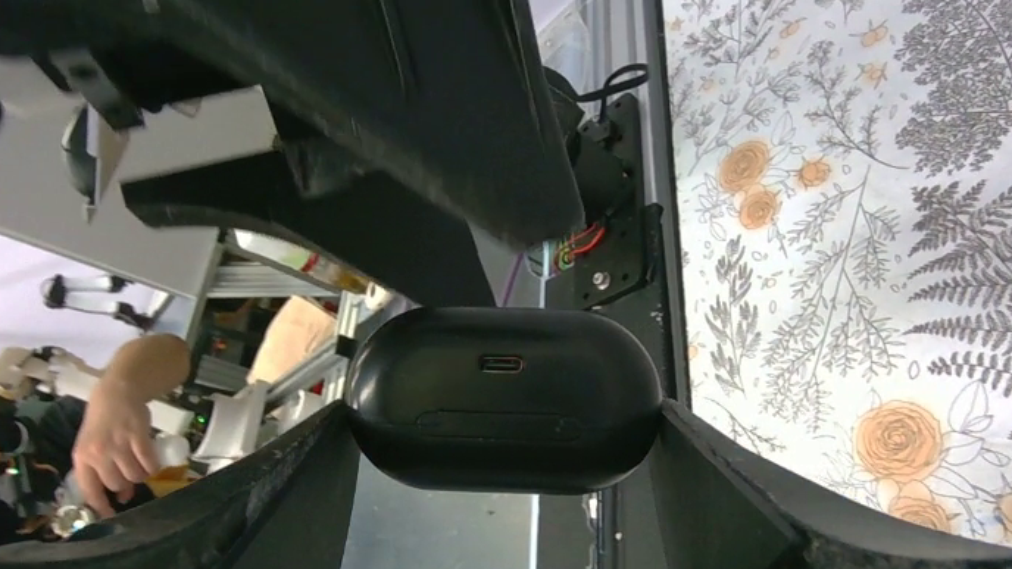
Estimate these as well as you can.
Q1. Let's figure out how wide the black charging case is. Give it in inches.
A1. About 1.5 inches

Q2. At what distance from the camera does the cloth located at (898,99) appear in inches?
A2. About 14.3 inches

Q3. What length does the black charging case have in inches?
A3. About 2.5 inches

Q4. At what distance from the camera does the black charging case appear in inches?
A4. About 5.0 inches

